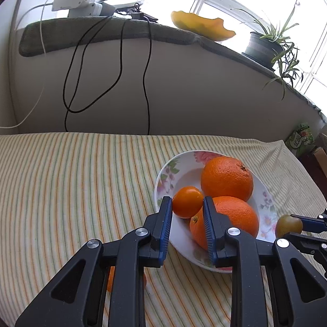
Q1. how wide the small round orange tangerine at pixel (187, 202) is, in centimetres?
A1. 2.6 centimetres

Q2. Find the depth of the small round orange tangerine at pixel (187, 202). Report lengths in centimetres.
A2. 11.4 centimetres

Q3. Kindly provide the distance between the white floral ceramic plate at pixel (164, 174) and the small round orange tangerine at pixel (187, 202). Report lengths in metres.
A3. 0.083 metres

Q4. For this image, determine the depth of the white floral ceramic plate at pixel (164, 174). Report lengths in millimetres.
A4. 191 millimetres

